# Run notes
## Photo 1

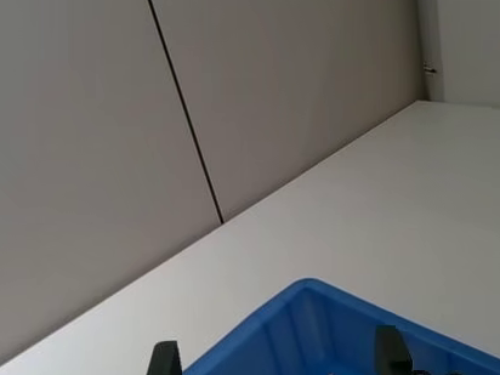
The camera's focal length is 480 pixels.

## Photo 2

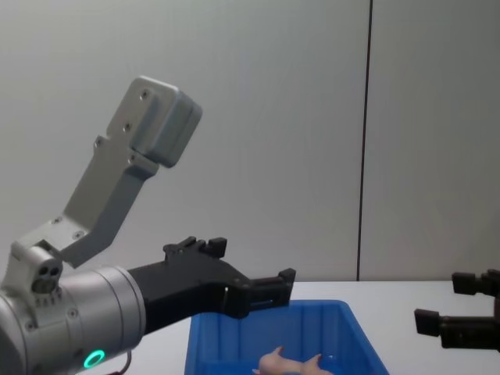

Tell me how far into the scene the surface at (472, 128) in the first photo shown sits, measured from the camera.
The camera is 0.65 m from the surface at (472, 128) in the first photo shown.
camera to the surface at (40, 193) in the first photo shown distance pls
0.46 m from the camera.
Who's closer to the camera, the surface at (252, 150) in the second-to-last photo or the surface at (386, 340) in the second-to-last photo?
The surface at (386, 340) in the second-to-last photo is closest.
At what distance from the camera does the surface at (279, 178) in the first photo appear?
It's about 0.65 m away.
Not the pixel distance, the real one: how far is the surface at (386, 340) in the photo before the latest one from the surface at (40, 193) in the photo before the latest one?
It's about 0.38 m.
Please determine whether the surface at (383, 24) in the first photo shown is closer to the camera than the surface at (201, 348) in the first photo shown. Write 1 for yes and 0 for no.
0
